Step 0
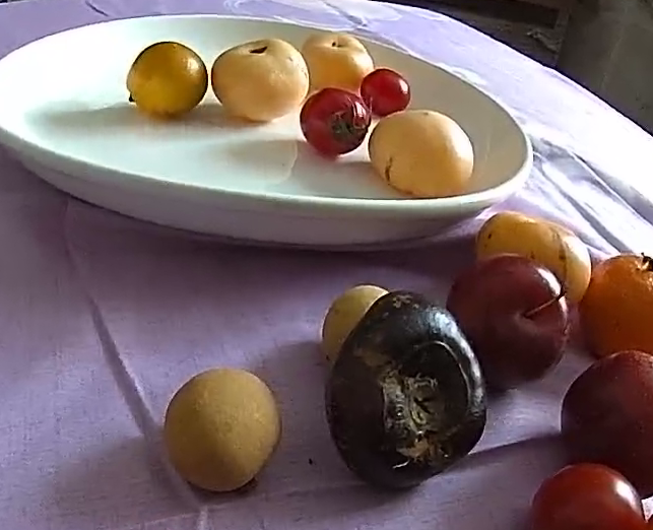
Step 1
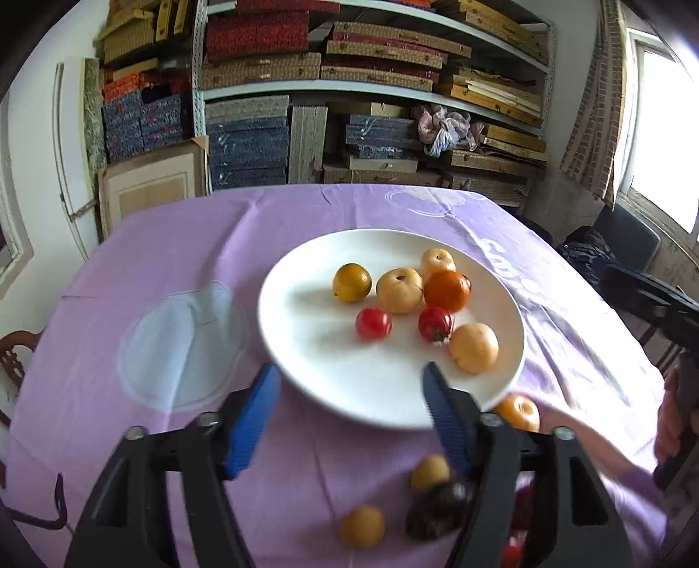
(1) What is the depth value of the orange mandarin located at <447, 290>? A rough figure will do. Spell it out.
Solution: Twenty-five centimetres
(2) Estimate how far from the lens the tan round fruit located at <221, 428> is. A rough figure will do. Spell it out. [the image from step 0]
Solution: Thirteen centimetres
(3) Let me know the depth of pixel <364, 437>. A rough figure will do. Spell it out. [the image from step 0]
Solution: Fourteen centimetres
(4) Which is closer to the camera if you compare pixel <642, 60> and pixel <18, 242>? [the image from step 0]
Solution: Pixel <18, 242>
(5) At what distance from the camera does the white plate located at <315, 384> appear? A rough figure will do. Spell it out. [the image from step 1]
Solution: Eighteen centimetres
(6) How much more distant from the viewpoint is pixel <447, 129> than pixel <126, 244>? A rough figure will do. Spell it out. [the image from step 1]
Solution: Seventy centimetres
